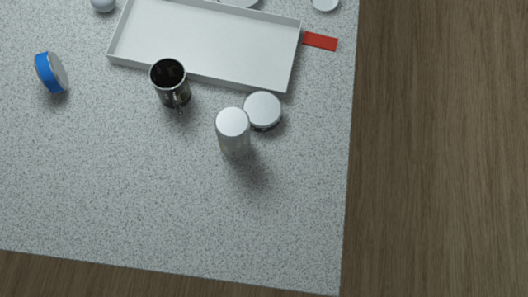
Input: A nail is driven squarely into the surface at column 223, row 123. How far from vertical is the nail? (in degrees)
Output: 0°
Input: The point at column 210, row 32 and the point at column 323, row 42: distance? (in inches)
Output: 10 inches
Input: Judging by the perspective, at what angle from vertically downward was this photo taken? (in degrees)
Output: 19°
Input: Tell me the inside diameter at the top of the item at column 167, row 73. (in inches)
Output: 3 inches
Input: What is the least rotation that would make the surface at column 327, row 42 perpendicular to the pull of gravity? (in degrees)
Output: 0°
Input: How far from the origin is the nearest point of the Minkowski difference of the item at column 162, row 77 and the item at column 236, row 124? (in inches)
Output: 3 inches
